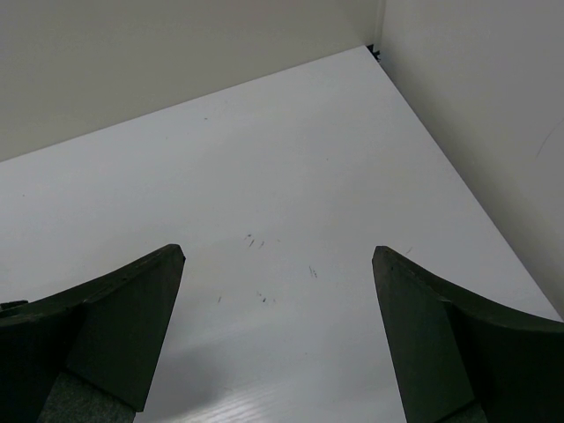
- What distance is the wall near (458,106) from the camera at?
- It's roughly 46.4 centimeters from the lens.
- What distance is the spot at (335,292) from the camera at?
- It's roughly 40.9 centimeters from the lens.
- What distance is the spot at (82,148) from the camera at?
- It's roughly 56.4 centimeters from the lens.
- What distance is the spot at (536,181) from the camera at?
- It's roughly 37.4 centimeters from the lens.
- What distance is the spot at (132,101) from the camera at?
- It's roughly 55.3 centimeters from the lens.
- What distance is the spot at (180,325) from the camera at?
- It's roughly 40.9 centimeters from the lens.
